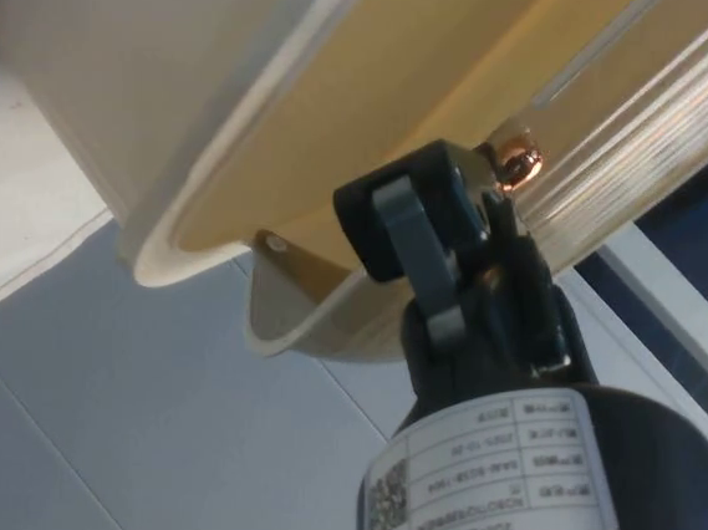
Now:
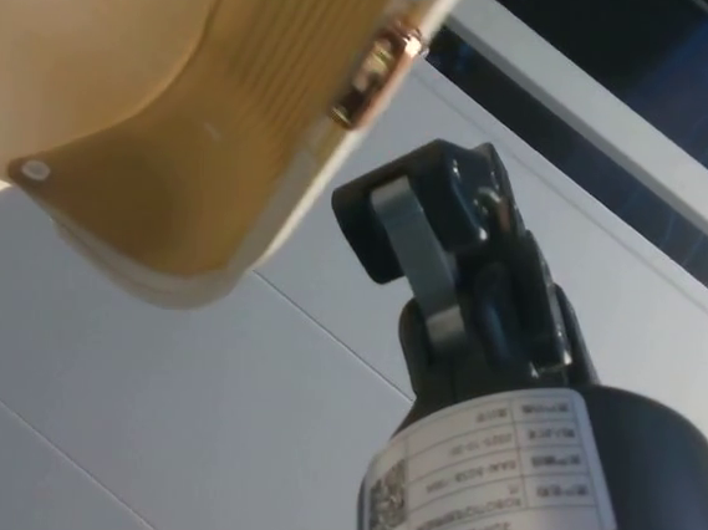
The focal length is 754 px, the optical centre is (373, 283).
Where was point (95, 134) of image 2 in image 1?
[315, 219]
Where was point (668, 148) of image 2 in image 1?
[688, 292]
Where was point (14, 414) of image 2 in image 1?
[48, 441]
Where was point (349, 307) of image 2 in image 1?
[385, 391]
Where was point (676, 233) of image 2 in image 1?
[683, 372]
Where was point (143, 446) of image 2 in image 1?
[166, 493]
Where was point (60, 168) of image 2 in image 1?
[290, 243]
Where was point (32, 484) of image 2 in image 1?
[51, 513]
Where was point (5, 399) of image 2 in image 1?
[43, 425]
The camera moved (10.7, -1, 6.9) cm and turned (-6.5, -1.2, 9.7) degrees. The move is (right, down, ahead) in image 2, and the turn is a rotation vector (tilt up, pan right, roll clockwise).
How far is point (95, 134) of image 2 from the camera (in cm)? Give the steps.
Match in image 1: (315, 219)
Lens distortion: small
Corrected for the turn = (315, 219) rotated by (6.5, 1.2, -9.7) degrees = (313, 142)
Disparity in x = 313 − 95 = 218 px
Pixels from centre = 313 − 373 = -60 px
Depth = (focal length × move right − pixels from centre × move ahead) / disparity = (754 × 10.7 − (-60) × 6.9) / 218 = (8067.8 − (-414)) / 218 = 8481.8 / 218 = 38.9 cm
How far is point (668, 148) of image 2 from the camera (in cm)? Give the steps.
Match in image 1: (688, 292)
Lens distortion: small
Corrected for the turn = (688, 292) rotated by (6.5, 1.2, -9.7) degrees = (699, 151)
Disparity in x = 699 − 668 = 31 px
Pixels from centre = 699 − 373 = 326 px
Depth = (focal length × move right − pixels from centre × move ahead) / disparity = (754 × 10.7 − 326 × 6.9) / 31 = (8067.8 − 2249.4) / 31 = 5818.4 / 31 = 187.7 cm
